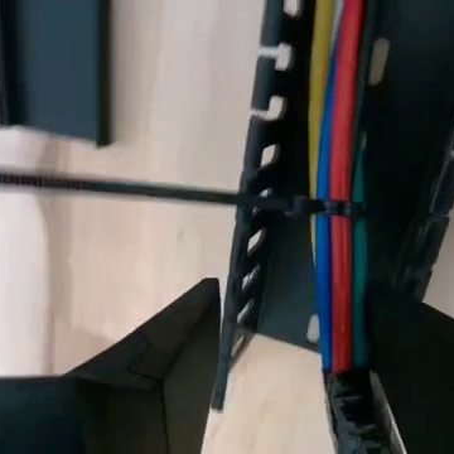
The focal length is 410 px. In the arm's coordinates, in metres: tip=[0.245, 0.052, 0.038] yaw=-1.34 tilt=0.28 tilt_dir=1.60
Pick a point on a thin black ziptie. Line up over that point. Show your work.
Thin black ziptie: at (313, 206)
Going straight down, the gripper lands at: (321, 250)
Error right in the picture ~ 0.004 m
Error up in the picture ~ 0.027 m
Picture right, in the arm's axes = (cos(yaw), sin(yaw)) = (cos(-1.34), sin(-1.34)) = (0.229, -0.973)
Picture up, in the arm's axes = (-sin(yaw), cos(yaw)) = (0.973, 0.229)
Move = error right * picture right + error up * picture up = 0.004 * (0.229, -0.973) + 0.027 * (0.973, 0.229) = (0.027, 0.002) m
Goal = tip + move = (0.245, 0.052) + (0.027, 0.002) = (0.272, 0.054) m
Length of the move = sqrt(0.027**2 + 0.002**2) = 0.027 m
Lined up before the move (within 0.02 m)? 0.027 >= 0.02, so no
